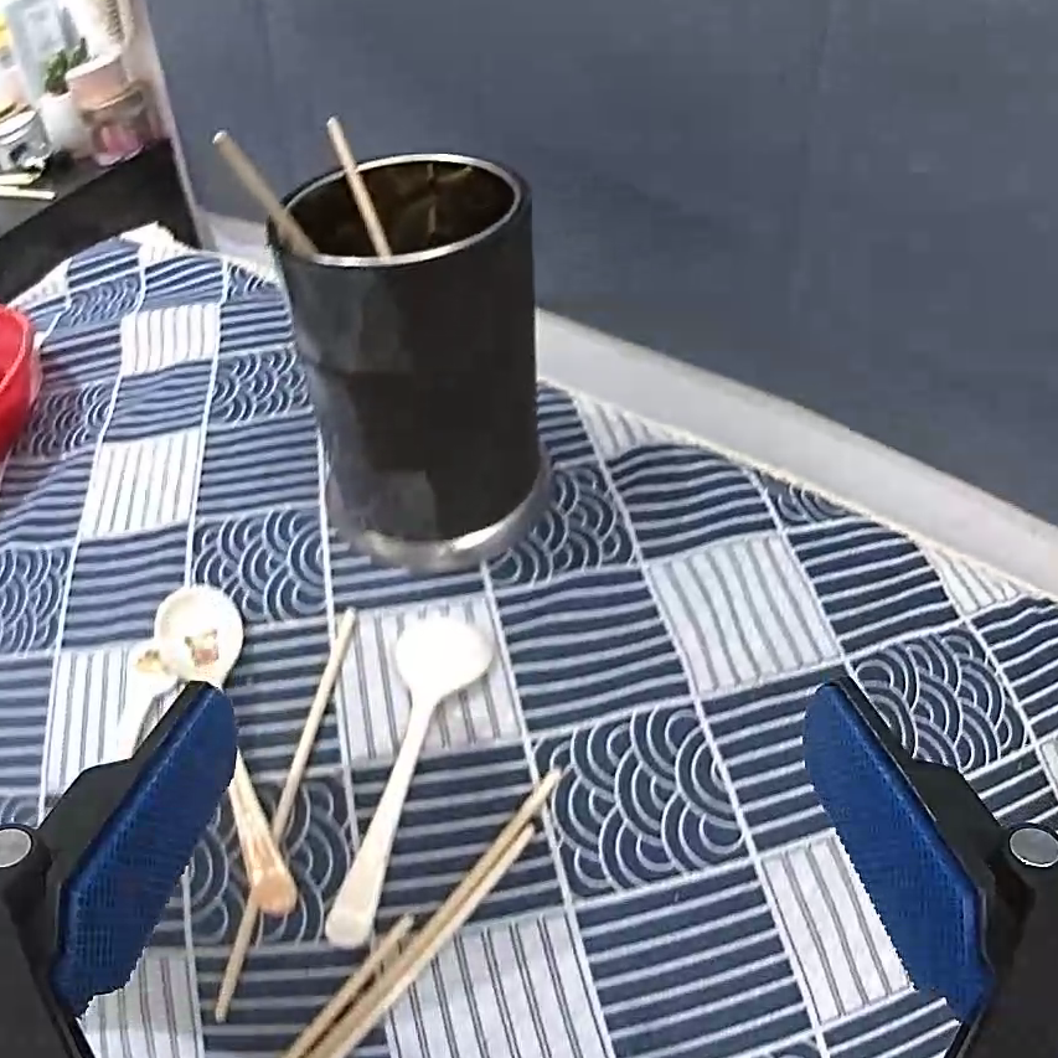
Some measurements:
Tell me the distance between the camera and the single chopstick seen at 310,726. A rough figure will do.
Roughly 30 cm
How far is the plain white spoon from where the picture was taken? A rough figure will do.
Roughly 29 cm
Where in the image can you see a black holder cup?
421,352
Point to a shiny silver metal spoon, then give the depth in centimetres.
This photo doesn't show any shiny silver metal spoon.
